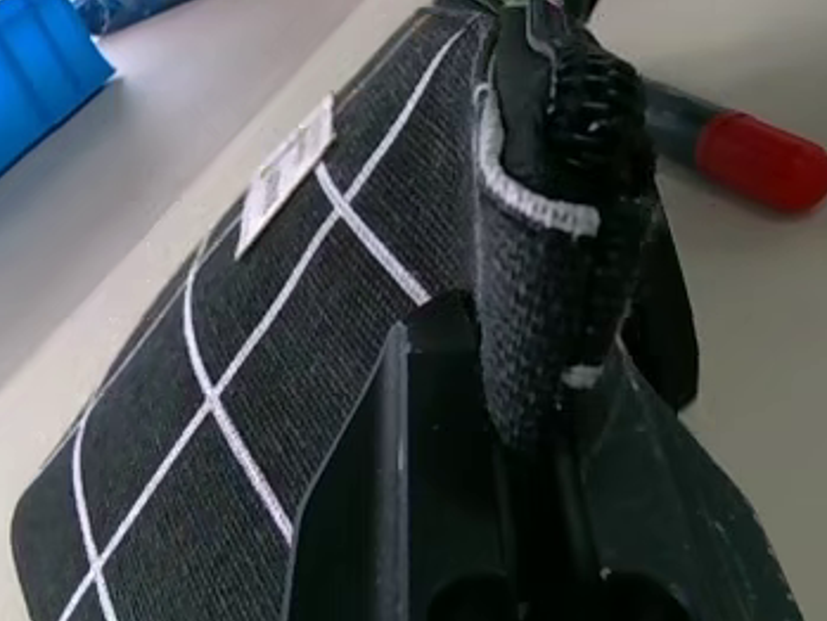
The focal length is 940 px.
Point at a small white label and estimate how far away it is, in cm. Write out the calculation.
Location: (299, 155)
Endpoints: (239, 226), (331, 114)
Apparent span = √((331 - 239)² + (226 - 114)²) = 145 px
Real span ≈ 2.6 cm
Distance from the camera = focal length × real span / apparent span = 940 × 2.6 / 145 = 16.9 cm
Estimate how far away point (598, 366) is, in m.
0.067
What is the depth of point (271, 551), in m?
0.128
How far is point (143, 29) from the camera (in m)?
0.715
